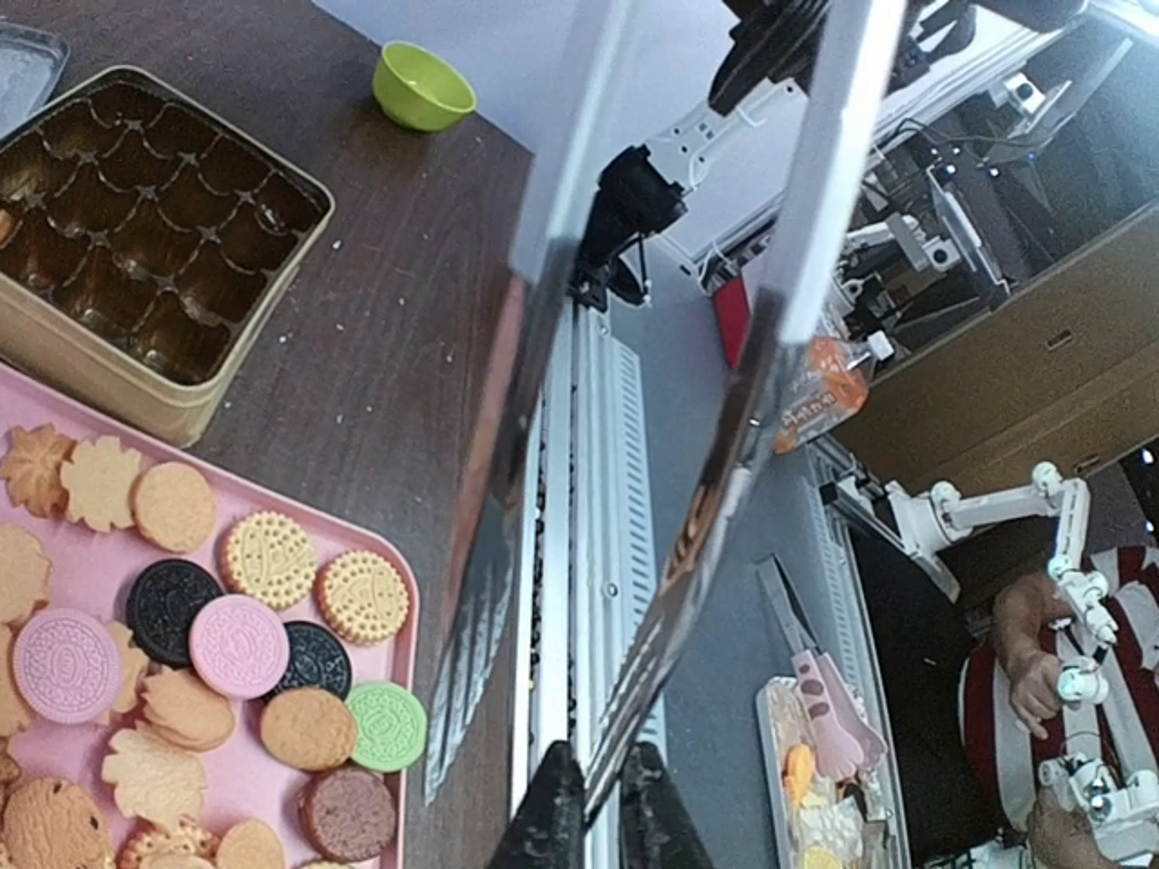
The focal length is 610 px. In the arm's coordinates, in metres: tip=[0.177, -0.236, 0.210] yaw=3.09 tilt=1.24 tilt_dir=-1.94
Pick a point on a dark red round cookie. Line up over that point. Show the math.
Dark red round cookie: at (348, 815)
Spot straight below the gripper: (283, 798)
Gap right in the image ≈ 0.026 m
Gap up in the image ≈ -0.002 m
Image right, in the arm's axes = (cos(yaw), sin(yaw)) = (cos(3.09), sin(3.09)) = (-0.999, 0.052)
Image up, in the arm's axes = (-sin(yaw), cos(yaw)) = (-0.052, -0.999)
Move = gap right × image right + gap up × image up = 0.026 × (-0.999, 0.052) + (-0.002) × (-0.052, -0.999) = (-0.026, 0.003) m
Target = tip + move = (0.177, -0.236) + (-0.026, 0.003) = (0.151, -0.233) m
Length of the move = √((-0.026)² + 0.003²) = 0.026 m
Lined up before the move (within 0.02 m)? 0.026 ≥ 0.02, so no
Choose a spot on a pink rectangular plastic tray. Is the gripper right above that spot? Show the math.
Pink rectangular plastic tray: at (95, 565)
Spot straight below the gripper: (283, 798)
Gap right in the image ≈ -0.109 m
Gap up in the image ≈ 0.067 m
Image right, in the arm's axes = (cos(yaw), sin(yaw)) = (cos(3.09), sin(3.09)) = (-0.999, 0.052)
Image up, in the arm's axes = (-sin(yaw), cos(yaw)) = (-0.052, -0.999)
Move = gap right × image right + gap up × image up = -0.109 × (-0.999, 0.052) + 0.067 × (-0.052, -0.999) = (0.105, -0.073) m
Target = tip + move = (0.177, -0.236) + (0.105, -0.073) = (0.282, -0.309) m
Length of the move = √(0.105² + (-0.073)²) = 0.128 m
Lined up (within 0.02 m)? 0.128 ≥ 0.02, so no
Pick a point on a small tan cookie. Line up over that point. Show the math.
Small tan cookie: at (98, 478)
Spot straight below the gripper: (283, 798)
Gap right in the image ≈ -0.122 m
Gap up in the image ≈ 0.100 m
Image right, in the arm's axes = (cos(yaw), sin(yaw)) = (cos(3.09), sin(3.09)) = (-0.999, 0.052)
Image up, in the arm's axes = (-sin(yaw), cos(yaw)) = (-0.052, -0.999)
Move = gap right × image right + gap up × image up = -0.122 × (-0.999, 0.052) + 0.100 × (-0.052, -0.999) = (0.117, -0.106) m
Target = tip + move = (0.177, -0.236) + (0.117, -0.106) = (0.294, -0.342) m
Length of the move = √(0.117² + (-0.106)²) = 0.158 m
Lined up before the move (within 0.02 m)? 0.158 ≥ 0.02, so no
